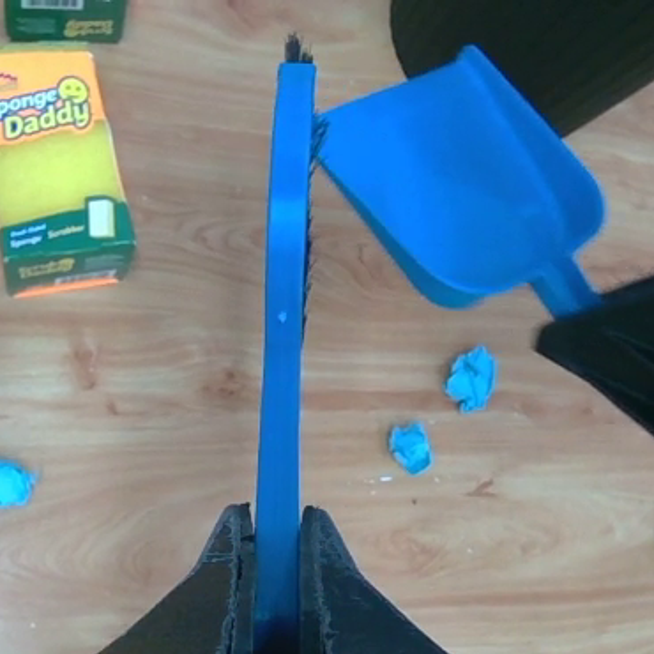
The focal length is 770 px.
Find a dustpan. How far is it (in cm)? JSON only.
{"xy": [472, 193], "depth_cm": 34.2}
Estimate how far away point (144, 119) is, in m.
0.502
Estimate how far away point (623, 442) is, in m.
0.583
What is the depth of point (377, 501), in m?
0.515
